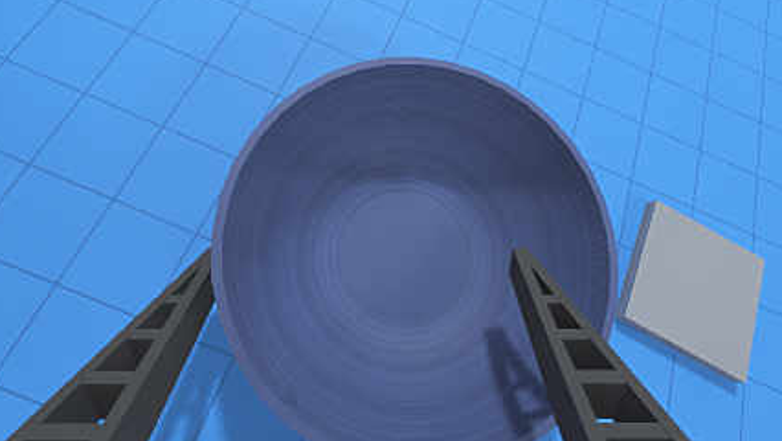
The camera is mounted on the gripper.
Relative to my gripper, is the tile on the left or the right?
My answer: right.
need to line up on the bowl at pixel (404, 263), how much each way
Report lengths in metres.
Needs 0.013 metres right and 0.020 metres down to point at the bowl.
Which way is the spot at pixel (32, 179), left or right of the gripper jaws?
Easy: left.
